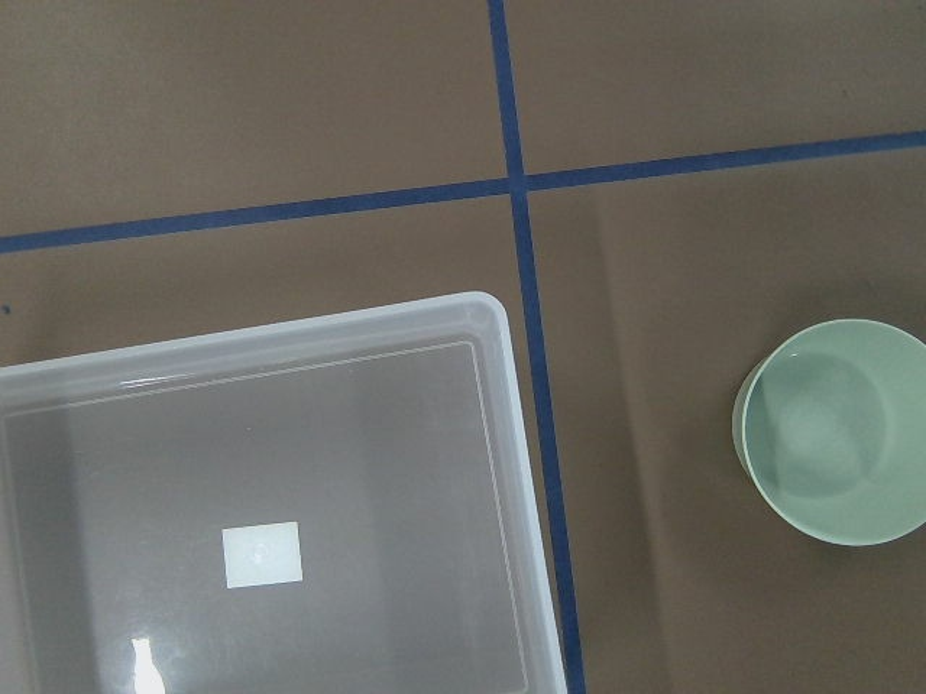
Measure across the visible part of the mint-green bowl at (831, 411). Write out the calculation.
Physical size ≈ 12.1 cm
Edge pixels: (829, 323), (829, 541)
Apparent size = 541 - 323 = 218 px
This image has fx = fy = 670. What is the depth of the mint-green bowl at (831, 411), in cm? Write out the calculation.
Depth = focal length · physical size / apparent size = 670 · 12.1 / 218 = 37.2 cm
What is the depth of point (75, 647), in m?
0.394
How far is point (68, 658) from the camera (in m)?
0.394
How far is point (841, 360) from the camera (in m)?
0.398
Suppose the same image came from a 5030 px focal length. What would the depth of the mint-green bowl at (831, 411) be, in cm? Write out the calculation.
Depth = focal length · physical size / apparent size = 5030 · 12.1 / 218 = 279.2 cm
